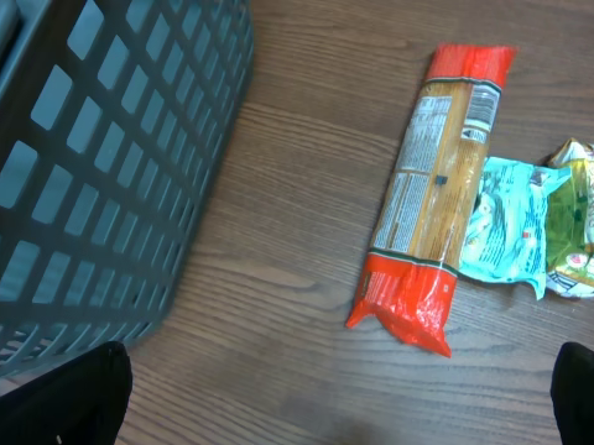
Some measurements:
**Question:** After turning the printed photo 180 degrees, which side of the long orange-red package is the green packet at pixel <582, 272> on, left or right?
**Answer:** left

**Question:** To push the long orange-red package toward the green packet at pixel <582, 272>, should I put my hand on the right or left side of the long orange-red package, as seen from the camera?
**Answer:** left

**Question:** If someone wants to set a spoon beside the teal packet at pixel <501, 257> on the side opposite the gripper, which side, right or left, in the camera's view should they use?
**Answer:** right

